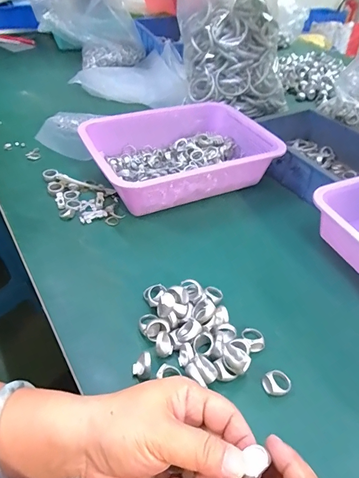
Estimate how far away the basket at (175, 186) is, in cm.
62.2
